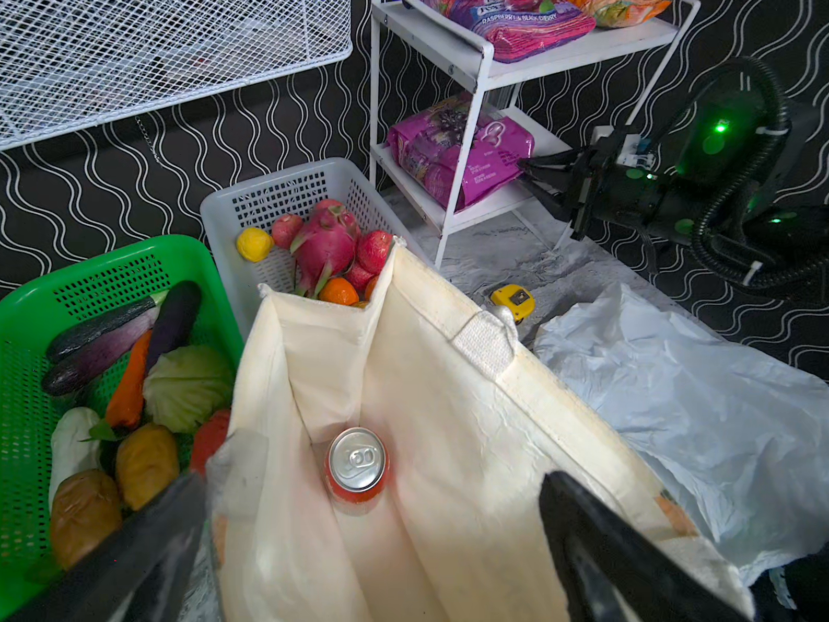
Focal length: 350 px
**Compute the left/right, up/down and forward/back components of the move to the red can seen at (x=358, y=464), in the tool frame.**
13 millimetres to the left; 188 millimetres down; 161 millimetres forward

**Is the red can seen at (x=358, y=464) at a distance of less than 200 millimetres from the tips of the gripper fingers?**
no

